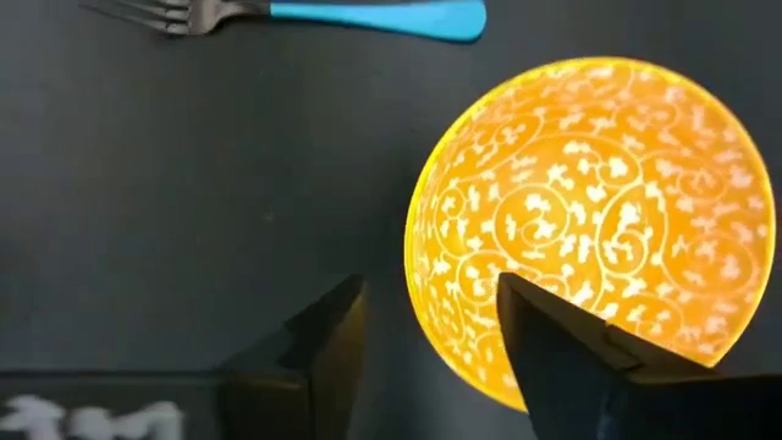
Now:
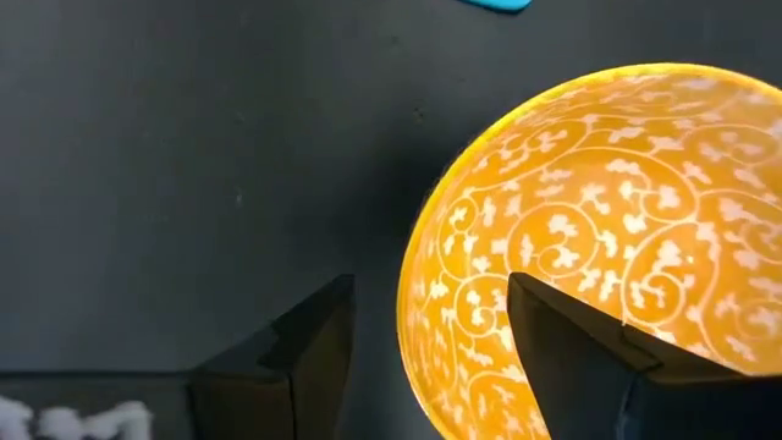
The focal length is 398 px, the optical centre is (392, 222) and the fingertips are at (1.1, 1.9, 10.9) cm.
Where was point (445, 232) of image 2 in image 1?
[440, 218]
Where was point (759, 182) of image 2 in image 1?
[676, 141]
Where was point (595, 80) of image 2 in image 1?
[526, 78]
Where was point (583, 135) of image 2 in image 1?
[538, 126]
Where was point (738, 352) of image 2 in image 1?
[693, 281]
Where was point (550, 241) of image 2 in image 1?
[529, 217]
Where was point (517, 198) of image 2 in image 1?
[495, 185]
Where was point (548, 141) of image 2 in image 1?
[511, 134]
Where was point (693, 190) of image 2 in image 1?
[634, 157]
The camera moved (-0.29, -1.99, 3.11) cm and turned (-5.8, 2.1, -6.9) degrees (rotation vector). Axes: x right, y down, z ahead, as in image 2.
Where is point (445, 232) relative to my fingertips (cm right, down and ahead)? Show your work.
Same point in image 1: (440, 218)
Lens distortion: small
Without the rotation = (440, 218) rotated by (5.8, -2.1, 6.9) degrees = (428, 183)
Disparity in y = 183 - 232 = -49 px
Pixels from centre = 183 - 222 = -39 px
Depth = (focal length · move down - pixels from centre · move ahead) / disparity = (398 · (-1.99) - (-39) · 3.11) / (-49) = (-792.02 - (-121.29)) / (-49) = -670.73 / (-49) = 13.7 cm
Right of the camera = (x - centre x) · depth / focal length = (445 - 392) · 13.7 / 398 = 1.8 cm
Down from the camera = (y - centre y) · depth / focal length = (232 - 222) · 13.7 / 398 = 0.3 cm
From the fingertips = (right, down, depth) - fingertips = (1.8, 0.3, 13.7) - (1.1, 1.9, 10.9) = (0.7, -1.6, 2.8) cm
Between the fingers? no
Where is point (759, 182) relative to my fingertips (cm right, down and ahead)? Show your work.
Same point in image 1: (676, 141)
Lens distortion: small
Without the rotation = (676, 141) rotated by (5.8, -2.1, 6.9) degrees = (670, 135)
Disparity in x = 670 - 759 = -89 px
Pixels from centre = 670 - 392 = 278 px
Depth = (focal length · move right - pixels from centre · move ahead) / disparity = (398 · (-0.29) - 278 · 3.11) / (-89) = (-115.42 - 864.58) / (-89) = -980 / (-89) = 11.0 cm
Right of the camera ≈ 10.3 cm
Down from the camera ≈ -1.1 cm
From the fingertips = (right, down, depth) - fingertips = (10.3, -1.1, 11.0) - (1.1, 1.9, 10.9) = (9.2, -3.0, 0.1) cm
Between the fingers? no
